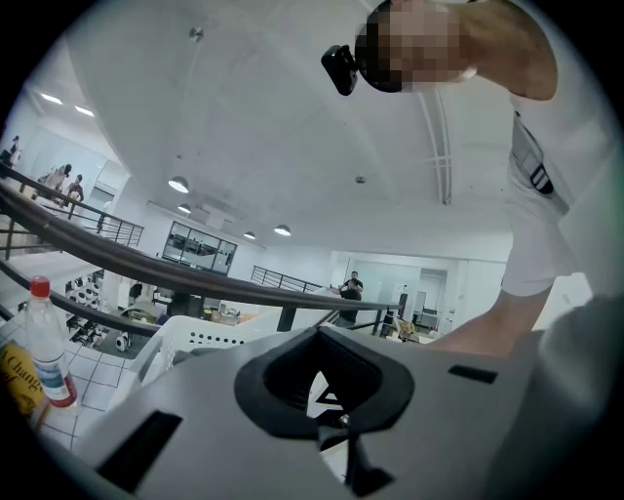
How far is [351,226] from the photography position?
4.087 m

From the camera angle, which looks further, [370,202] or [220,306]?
[220,306]

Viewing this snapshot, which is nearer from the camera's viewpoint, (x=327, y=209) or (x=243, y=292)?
(x=243, y=292)

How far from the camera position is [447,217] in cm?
257.6

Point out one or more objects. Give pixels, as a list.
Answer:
- dark railing (147, 270)
- bottle (45, 341)

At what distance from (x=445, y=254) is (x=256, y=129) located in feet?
15.306

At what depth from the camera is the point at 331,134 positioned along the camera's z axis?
2238mm

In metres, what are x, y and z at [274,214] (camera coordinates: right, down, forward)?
(-1.645, -1.508, 5.948)

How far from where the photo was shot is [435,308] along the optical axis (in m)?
4.448

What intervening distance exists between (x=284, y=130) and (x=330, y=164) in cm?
120.1

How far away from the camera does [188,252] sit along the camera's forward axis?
5.015 metres

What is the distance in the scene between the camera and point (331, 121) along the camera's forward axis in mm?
1990

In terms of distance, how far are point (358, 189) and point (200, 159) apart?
4.525 metres

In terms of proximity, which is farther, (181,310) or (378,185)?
(181,310)

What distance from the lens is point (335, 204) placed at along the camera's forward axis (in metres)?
4.535

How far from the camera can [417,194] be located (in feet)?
9.734

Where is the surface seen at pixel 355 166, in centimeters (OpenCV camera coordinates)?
(89.4, -180.3, 284.9)

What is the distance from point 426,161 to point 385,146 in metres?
0.825
